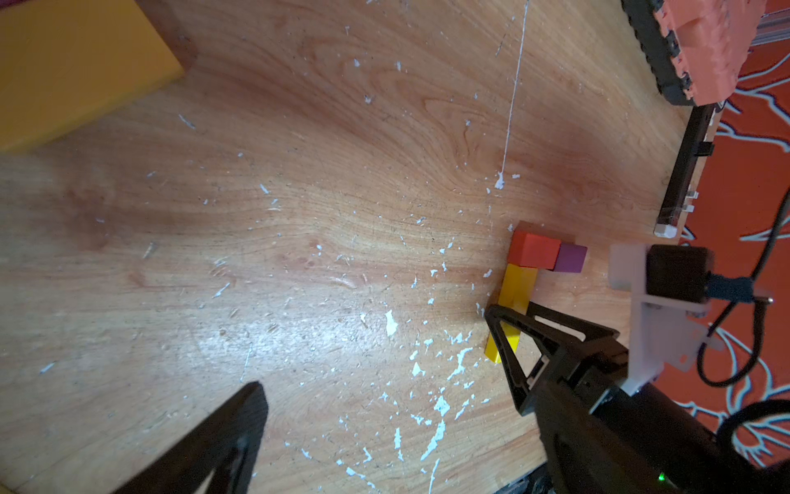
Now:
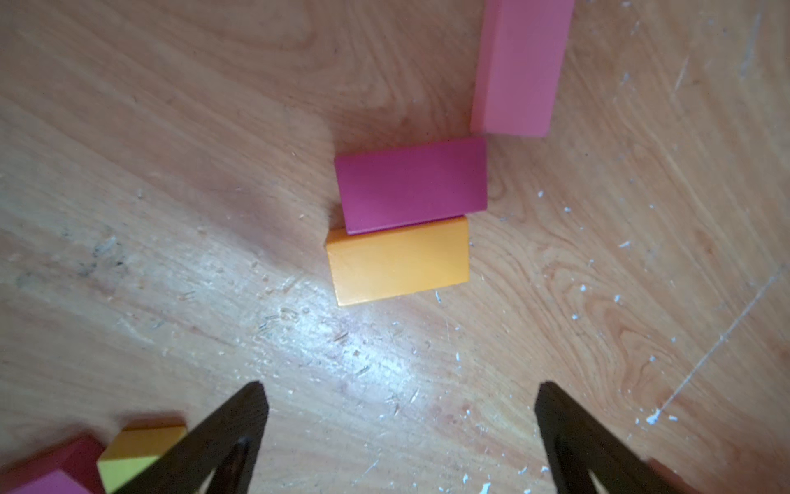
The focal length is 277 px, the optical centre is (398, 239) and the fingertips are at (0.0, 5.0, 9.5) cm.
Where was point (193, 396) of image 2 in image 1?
out of view
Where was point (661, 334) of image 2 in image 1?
[462, 95]
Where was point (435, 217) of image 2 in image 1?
out of view
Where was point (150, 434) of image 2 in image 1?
out of view
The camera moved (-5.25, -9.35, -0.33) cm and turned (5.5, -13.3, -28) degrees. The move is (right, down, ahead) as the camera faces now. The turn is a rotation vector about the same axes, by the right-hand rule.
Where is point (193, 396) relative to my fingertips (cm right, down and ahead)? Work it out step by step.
Same point in image 1: out of view, so can't triangulate
Depth: about 13.4 cm
Right of the camera: about -10.0 cm
Down from the camera: about 7.1 cm
Offset = (right, down, depth) - fingertips = (-10.0, 7.1, 13.4) - (0.0, 5.0, 9.5) = (-10.0, 2.1, 3.9) cm
Is that point where the fingertips would close? no
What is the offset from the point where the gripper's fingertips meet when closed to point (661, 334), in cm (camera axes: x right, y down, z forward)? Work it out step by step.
Same point in image 1: (462, 95)
Lens distortion: small, but non-square pixels can throw off triangulation
Depth: about 18.3 cm
Right of the camera: about 17.3 cm
Down from the camera: about 5.9 cm
Offset = (right, down, depth) - fingertips = (17.3, 5.9, 18.3) - (0.0, 5.0, 9.5) = (17.3, 0.9, 8.8) cm
Is that point where the fingertips would close? no
